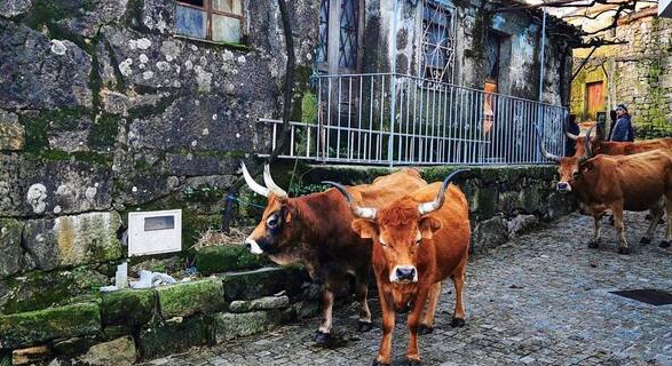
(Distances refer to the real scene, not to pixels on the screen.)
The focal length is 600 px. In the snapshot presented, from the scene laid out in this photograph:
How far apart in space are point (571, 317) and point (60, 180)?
4.63 m

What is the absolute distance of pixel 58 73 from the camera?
4.80 metres

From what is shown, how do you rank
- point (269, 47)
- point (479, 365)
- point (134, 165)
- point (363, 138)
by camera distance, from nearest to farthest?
point (479, 365), point (134, 165), point (269, 47), point (363, 138)

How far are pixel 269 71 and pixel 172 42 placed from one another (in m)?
1.14

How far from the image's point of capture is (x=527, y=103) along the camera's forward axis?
32.7ft

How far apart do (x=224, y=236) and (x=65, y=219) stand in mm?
1493

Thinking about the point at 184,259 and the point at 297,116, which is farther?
the point at 297,116

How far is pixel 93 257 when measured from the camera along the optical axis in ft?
16.4

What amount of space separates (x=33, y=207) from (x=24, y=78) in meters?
0.97

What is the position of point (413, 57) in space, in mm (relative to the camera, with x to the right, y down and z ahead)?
(1151, -1845, 8818)

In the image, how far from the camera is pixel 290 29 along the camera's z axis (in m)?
6.23

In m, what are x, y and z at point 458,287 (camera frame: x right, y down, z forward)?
(1.14, 0.97, 5.49)

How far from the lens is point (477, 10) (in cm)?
1015

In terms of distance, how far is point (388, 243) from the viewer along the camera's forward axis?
408 cm

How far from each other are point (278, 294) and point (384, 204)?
132 cm

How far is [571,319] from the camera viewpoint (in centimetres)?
548

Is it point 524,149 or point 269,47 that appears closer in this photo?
point 269,47

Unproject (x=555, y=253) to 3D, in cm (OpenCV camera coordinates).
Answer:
(310, 99, 828)

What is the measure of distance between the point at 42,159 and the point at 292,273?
2287 millimetres

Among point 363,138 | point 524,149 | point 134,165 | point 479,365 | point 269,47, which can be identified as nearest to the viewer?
point 479,365

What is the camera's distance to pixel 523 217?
9.50m

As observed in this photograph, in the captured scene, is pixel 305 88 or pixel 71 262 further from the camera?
pixel 305 88

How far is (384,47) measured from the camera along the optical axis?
8295 mm
